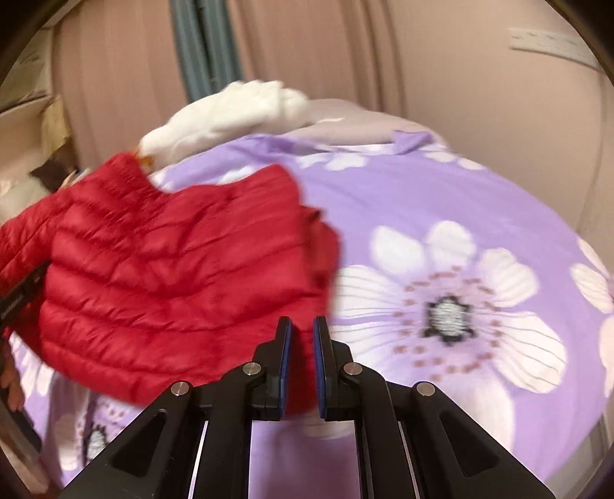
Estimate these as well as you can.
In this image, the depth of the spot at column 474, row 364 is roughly 5.0 inches.
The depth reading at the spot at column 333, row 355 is 3.4 inches.
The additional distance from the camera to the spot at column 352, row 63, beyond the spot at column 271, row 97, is 17.7 inches.
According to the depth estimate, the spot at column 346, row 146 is 20.9 inches from the camera.
